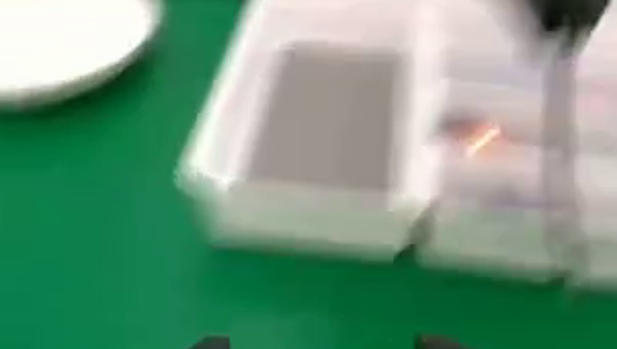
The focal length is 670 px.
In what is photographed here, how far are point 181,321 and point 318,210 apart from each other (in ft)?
0.30

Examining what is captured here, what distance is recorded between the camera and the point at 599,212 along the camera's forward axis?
37.1cm

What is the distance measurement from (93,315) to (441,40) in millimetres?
326

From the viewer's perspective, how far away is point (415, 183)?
394 millimetres

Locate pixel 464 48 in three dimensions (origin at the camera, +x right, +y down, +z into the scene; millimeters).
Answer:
(114, -91, 513)

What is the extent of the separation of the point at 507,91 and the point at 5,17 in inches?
16.05

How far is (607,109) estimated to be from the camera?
464mm

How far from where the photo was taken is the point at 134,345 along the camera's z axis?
1.063ft

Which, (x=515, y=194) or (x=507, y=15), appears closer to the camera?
(x=515, y=194)

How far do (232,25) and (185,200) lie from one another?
240mm

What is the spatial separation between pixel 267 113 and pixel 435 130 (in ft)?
0.42

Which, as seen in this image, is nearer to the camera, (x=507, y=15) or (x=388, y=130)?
(x=388, y=130)

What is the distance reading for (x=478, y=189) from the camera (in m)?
0.38

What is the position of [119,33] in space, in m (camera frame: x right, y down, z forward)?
(-0.152, -0.111, 0.541)

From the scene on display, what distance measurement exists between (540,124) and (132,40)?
30.7cm

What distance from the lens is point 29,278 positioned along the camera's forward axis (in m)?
0.35

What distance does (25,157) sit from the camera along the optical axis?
0.44m

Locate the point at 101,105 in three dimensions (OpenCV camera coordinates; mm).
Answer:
(-154, -50, 494)

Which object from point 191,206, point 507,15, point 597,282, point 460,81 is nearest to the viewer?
point 597,282

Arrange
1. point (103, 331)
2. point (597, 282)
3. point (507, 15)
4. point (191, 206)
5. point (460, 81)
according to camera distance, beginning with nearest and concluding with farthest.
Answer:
point (103, 331) → point (597, 282) → point (191, 206) → point (460, 81) → point (507, 15)

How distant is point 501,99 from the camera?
1.512 ft

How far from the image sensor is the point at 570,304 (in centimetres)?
36.5
